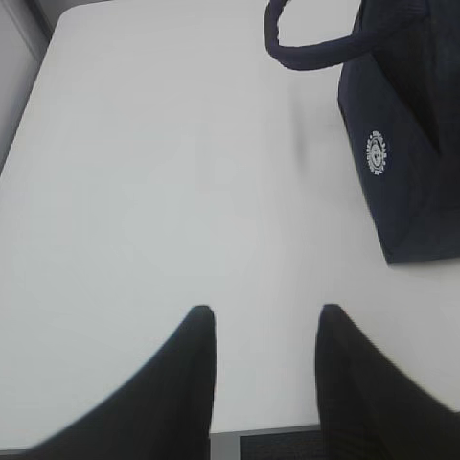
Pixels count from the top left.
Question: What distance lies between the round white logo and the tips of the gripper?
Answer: It measures 29.1 centimetres.

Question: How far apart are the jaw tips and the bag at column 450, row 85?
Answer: Around 21.3 centimetres, I'd say.

